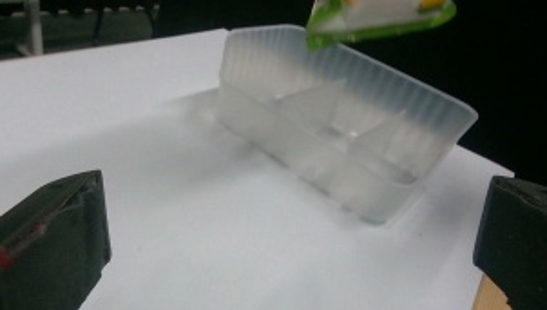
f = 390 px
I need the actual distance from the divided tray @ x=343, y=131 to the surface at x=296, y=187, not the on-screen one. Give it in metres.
0.139
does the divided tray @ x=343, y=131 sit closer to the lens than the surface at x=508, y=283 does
No
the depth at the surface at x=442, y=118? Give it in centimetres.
41.0
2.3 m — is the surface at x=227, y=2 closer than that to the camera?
Yes
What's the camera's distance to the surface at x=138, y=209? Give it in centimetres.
29.0
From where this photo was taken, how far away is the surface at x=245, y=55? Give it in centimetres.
43.1
